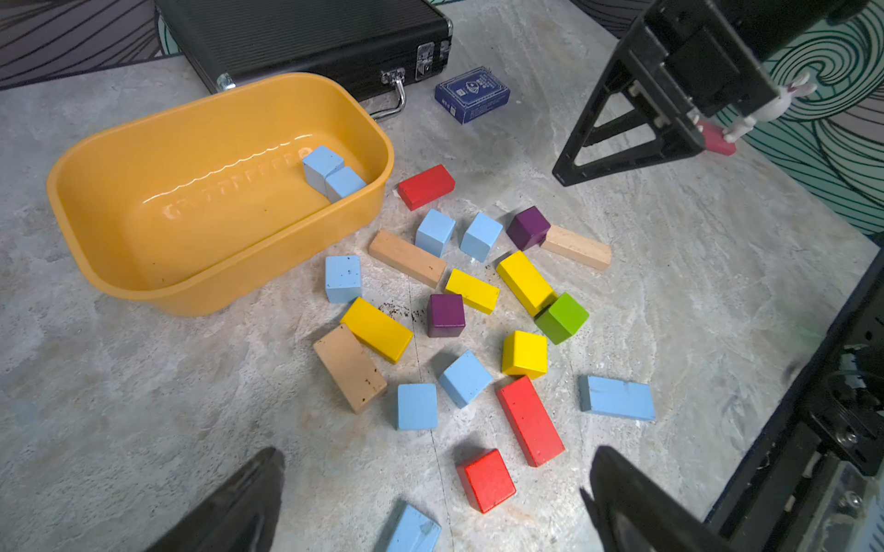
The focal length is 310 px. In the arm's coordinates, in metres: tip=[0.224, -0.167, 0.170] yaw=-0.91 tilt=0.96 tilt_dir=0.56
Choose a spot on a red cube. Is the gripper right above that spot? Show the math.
Red cube: pixel (486, 480)
Going straight down, the gripper lands at: (407, 454)
Error right in the picture ≈ 0.055 m
Error up in the picture ≈ -0.015 m
Picture right, in the arm's axes = (cos(yaw), sin(yaw)) = (cos(-0.91), sin(-0.91)) = (0.614, -0.790)
Picture up, in the arm's axes = (-sin(yaw), cos(yaw)) = (0.790, 0.614)
Move = error right × picture right + error up × picture up = 0.055 × (0.614, -0.790) + (-0.015) × (0.790, 0.614) = (0.022, -0.053) m
Goal = tip + move = (0.224, -0.167) + (0.022, -0.053) = (0.246, -0.220) m
Length of the move = √(0.022² + (-0.053)²) = 0.057 m
Lined up (within 0.02 m)? 0.057 ≥ 0.02, so no
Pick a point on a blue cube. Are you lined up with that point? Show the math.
Blue cube: pixel (437, 227)
Going straight down, the gripper lands at: (407, 454)
Error right in the picture ≈ 0.020 m
Error up in the picture ≈ 0.186 m
Picture right, in the arm's axes = (cos(yaw), sin(yaw)) = (cos(-0.91), sin(-0.91)) = (0.614, -0.790)
Picture up, in the arm's axes = (-sin(yaw), cos(yaw)) = (0.790, 0.614)
Move = error right × picture right + error up × picture up = 0.020 × (0.614, -0.790) + 0.186 × (0.790, 0.614) = (0.159, 0.098) m
Goal = tip + move = (0.224, -0.167) + (0.159, 0.098) = (0.383, -0.069) m
Length of the move = √(0.159² + 0.098²) = 0.187 m
Lined up (within 0.02 m)? 0.187 ≥ 0.02, so no
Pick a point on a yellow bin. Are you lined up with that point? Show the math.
Yellow bin: pixel (189, 209)
Going straight down, the gripper lands at: (407, 454)
Error right in the picture ≈ -0.221 m
Error up in the picture ≈ 0.198 m
Picture right, in the arm's axes = (cos(yaw), sin(yaw)) = (cos(-0.91), sin(-0.91)) = (0.614, -0.790)
Picture up, in the arm's axes = (-sin(yaw), cos(yaw)) = (0.790, 0.614)
Move = error right × picture right + error up × picture up = -0.221 × (0.614, -0.790) + 0.198 × (0.790, 0.614) = (0.021, 0.296) m
Goal = tip + move = (0.224, -0.167) + (0.021, 0.296) = (0.245, 0.129) m
Length of the move = √(0.021² + 0.296²) = 0.297 m
Lined up (within 0.02 m)? 0.297 ≥ 0.02, so no
